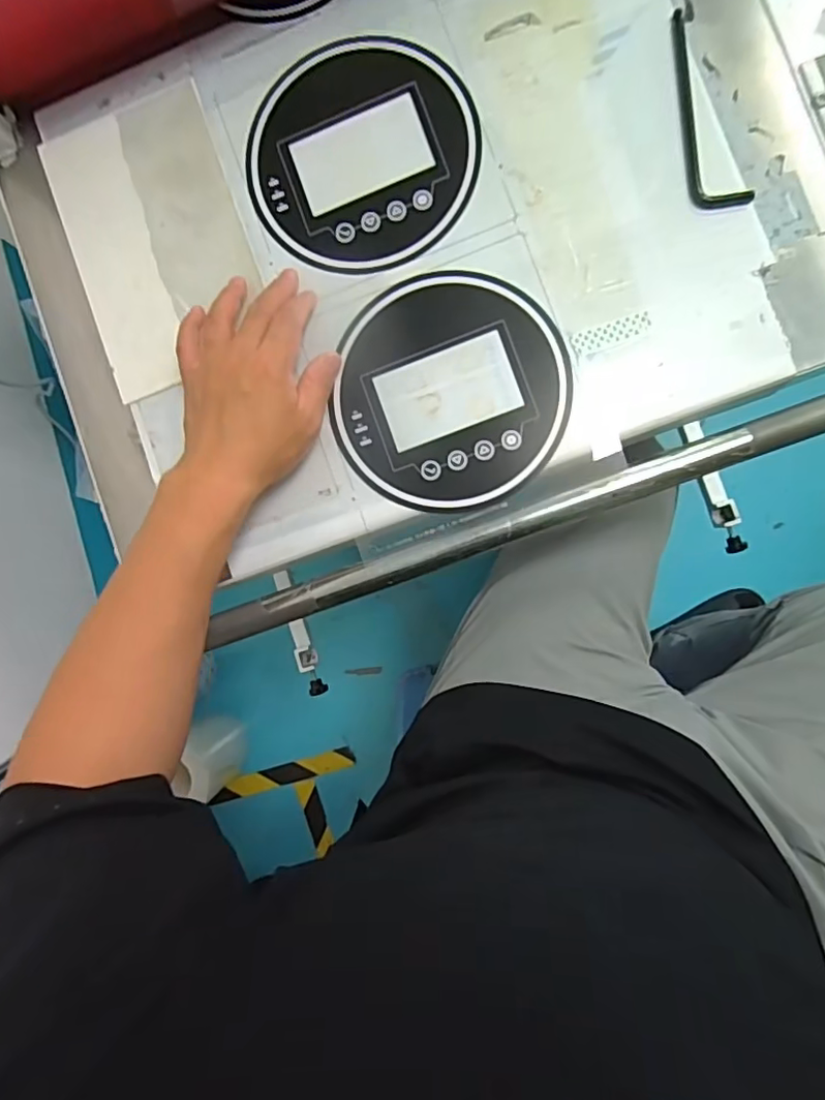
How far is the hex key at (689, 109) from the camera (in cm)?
40.3
